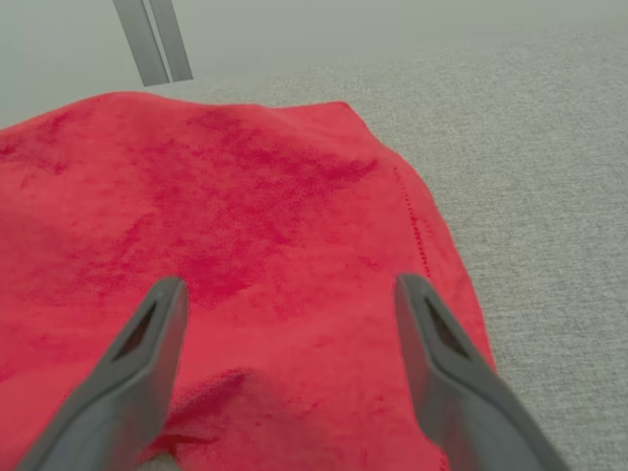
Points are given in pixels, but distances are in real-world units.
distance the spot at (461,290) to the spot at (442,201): 0.070 m
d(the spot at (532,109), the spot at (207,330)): 0.227 m
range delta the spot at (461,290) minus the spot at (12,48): -0.520 m
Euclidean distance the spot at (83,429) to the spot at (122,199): 0.179 m
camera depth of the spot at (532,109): 0.307 m
